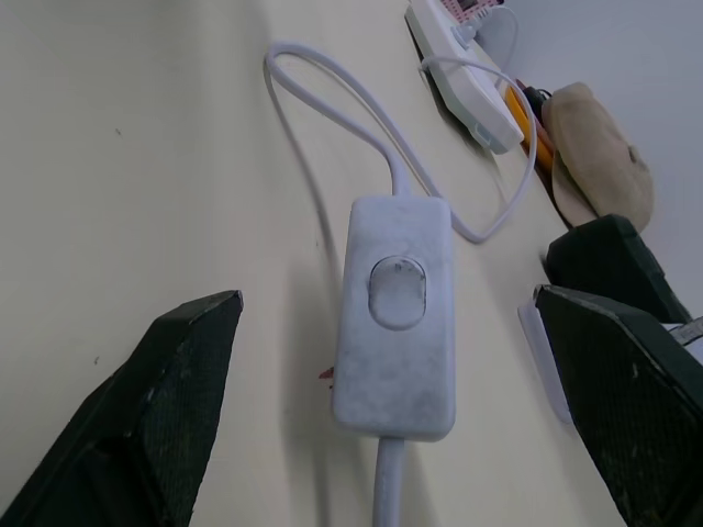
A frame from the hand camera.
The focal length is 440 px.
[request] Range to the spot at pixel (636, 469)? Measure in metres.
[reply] I'd estimate 0.066 metres.
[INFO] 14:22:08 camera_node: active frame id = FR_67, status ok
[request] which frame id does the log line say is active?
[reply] the active frame id is FR_67.
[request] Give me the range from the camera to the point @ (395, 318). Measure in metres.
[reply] It's about 0.096 metres away.
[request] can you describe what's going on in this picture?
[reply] a pair of dark gripper fingers is open on either side of a white inline box with a round button and a cord running through it. the cord loops away behind it, and a white power strip sits further back. a beige pouch-like item and some orange and dark objects are bunched up along the right side.
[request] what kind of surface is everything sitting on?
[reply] a plain cream-colored tabletop
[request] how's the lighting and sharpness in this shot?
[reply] the light is soft and a bit dim with faint shadows, and the picture looks slightly soft but still clear enough to make things out.
